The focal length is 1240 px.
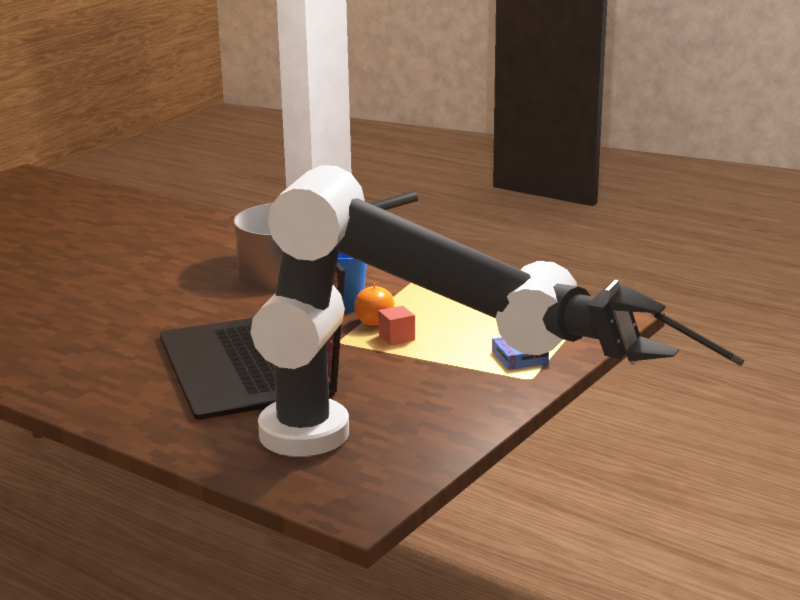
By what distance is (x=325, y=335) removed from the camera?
1746 millimetres

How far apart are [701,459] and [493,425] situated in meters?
1.30

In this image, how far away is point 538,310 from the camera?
1736mm

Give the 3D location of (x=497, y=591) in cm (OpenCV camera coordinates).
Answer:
(19.9, 59.6, 254.1)

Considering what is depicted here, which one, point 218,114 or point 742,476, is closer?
point 742,476

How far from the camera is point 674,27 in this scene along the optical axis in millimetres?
5238

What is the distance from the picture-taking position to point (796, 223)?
458.9 cm

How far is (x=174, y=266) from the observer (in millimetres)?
2507

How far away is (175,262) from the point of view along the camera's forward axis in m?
2.53

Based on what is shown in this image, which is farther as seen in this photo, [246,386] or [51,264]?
[51,264]

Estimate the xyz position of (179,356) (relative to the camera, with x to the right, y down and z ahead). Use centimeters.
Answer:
(-37.0, 9.5, 208.6)

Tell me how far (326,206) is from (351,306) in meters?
0.65

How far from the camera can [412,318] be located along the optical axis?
7.026 feet

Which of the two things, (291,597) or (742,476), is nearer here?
(291,597)

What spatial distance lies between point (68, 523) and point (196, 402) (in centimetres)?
102.6

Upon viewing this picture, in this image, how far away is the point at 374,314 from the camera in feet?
7.17

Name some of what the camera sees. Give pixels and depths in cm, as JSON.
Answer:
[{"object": "pencil", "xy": [699, 338], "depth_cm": 159.1}]

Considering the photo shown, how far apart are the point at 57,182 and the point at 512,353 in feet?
4.86
